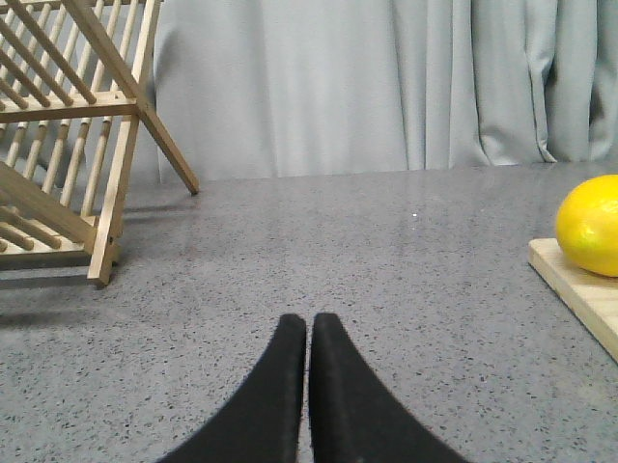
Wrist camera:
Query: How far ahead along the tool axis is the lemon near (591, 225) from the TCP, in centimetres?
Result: Still 17.3 cm.
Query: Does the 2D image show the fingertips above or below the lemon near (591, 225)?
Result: In the 2D image, the fingertips are below the lemon near (591, 225).
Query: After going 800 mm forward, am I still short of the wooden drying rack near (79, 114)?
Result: no
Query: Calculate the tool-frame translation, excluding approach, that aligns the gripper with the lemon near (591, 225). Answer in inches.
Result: Shift 6.9 in right and 1.5 in down.
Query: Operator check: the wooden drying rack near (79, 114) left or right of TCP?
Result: Left, no doubt.
